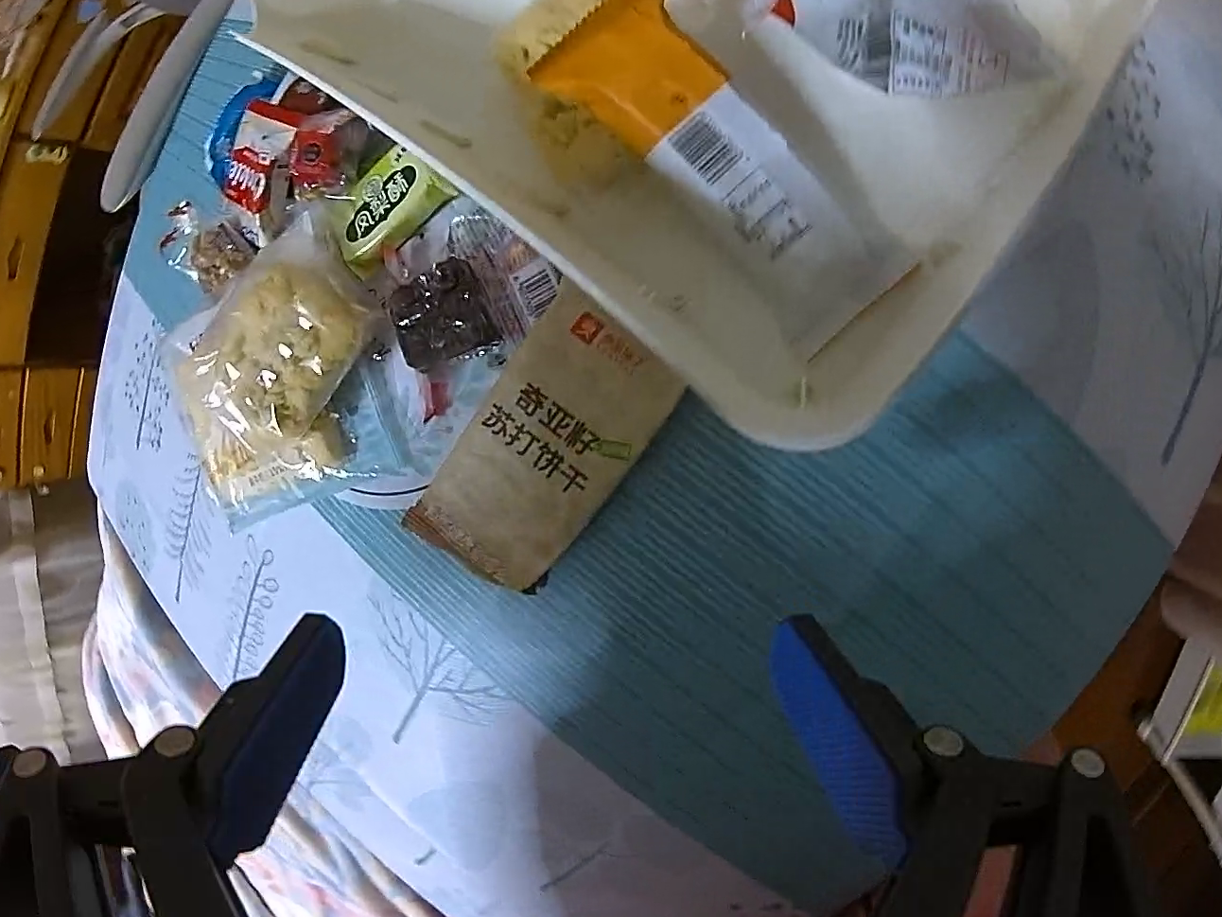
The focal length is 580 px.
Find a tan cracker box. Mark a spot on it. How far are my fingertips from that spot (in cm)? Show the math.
Where the fingertips would meet: at (561, 617), depth ≈ 12.9 cm
Tan cracker box: at (545, 431), depth ≈ 20.9 cm
Ahead = object depth - fingertip depth = 20.9 - 12.9 = 8.0 cm
Right of the fingertips ≈ -0.5 cm
Down from the fingertips ≈ -4.6 cm
Straight-line distance = √(ahead² + right² + down²) = √(8.0² + (-0.5)² + (-4.6)²) = 9.2 cm
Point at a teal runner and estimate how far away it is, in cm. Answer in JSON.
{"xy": [885, 507], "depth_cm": 17.8}
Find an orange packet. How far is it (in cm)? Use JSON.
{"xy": [632, 72], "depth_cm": 14.4}
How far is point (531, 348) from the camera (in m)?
0.205
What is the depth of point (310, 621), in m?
0.105
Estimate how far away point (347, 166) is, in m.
0.230
